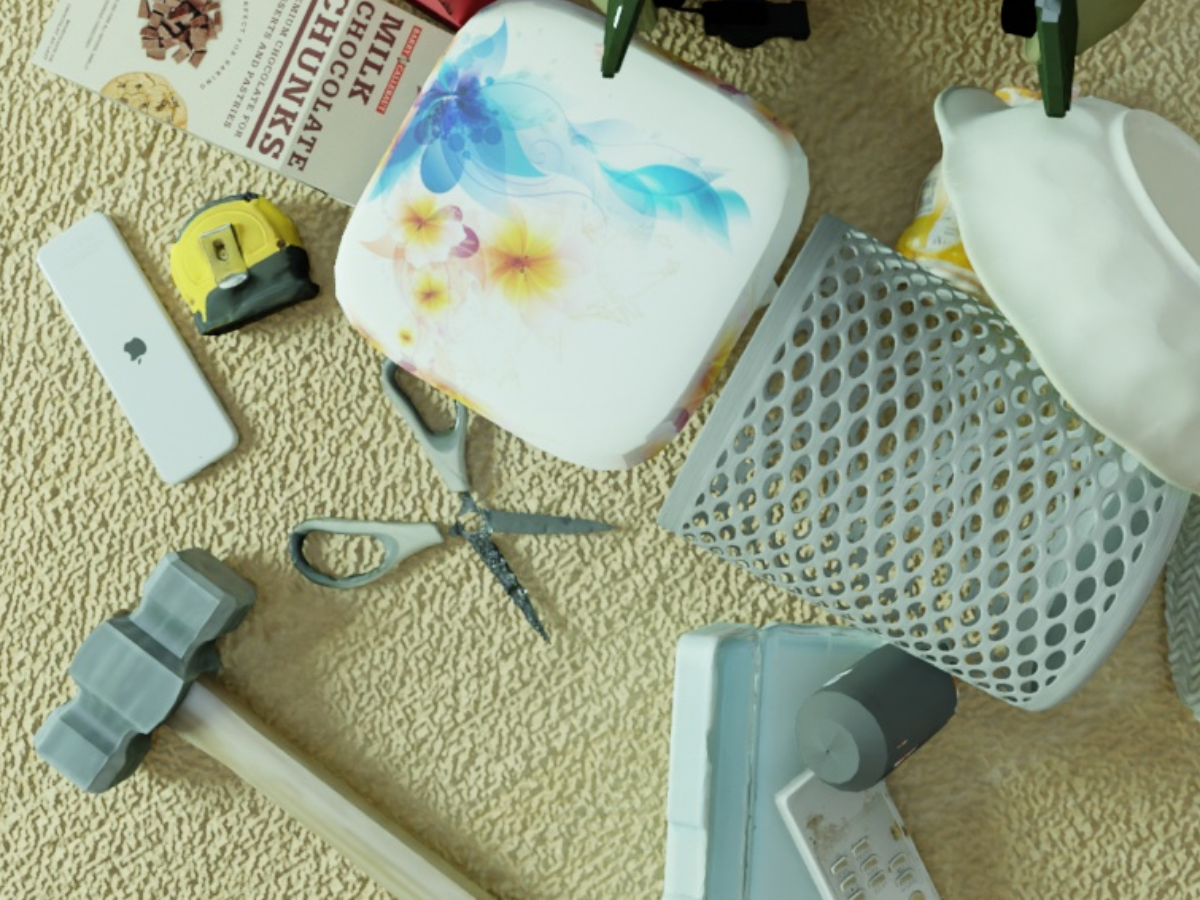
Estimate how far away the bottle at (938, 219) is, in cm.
68.7
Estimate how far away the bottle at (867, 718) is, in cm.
65.4
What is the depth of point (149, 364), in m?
0.752
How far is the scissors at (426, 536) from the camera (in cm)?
72.9
